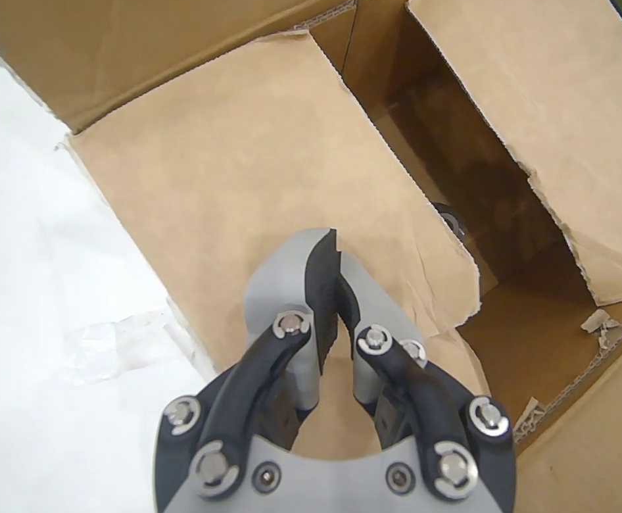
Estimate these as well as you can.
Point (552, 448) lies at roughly 14 cm from the camera.
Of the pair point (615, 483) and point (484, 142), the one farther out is point (484, 142).
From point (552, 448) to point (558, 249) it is 21 cm.
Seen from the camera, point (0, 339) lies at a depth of 27 cm.
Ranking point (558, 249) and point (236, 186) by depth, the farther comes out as point (558, 249).
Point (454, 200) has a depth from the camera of 31 cm.
